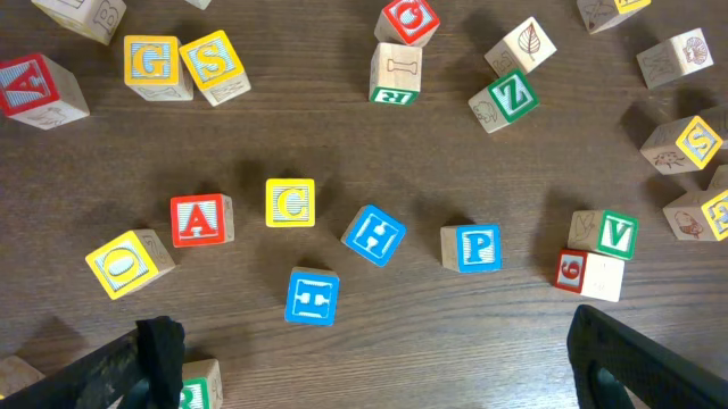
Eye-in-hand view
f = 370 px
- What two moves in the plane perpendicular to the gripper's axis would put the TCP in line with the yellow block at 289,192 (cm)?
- You'd move 4.6cm to the left and 2.2cm down.
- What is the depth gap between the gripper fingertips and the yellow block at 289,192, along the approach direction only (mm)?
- Still 139mm.
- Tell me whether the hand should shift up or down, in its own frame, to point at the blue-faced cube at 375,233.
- Move the gripper down.
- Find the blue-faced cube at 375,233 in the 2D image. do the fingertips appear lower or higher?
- The fingertips are lower in the 2D image.
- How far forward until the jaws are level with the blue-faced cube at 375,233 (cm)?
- 13.4cm along the approach axis.
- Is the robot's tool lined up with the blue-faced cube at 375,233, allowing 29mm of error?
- No
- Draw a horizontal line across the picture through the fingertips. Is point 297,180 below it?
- No.
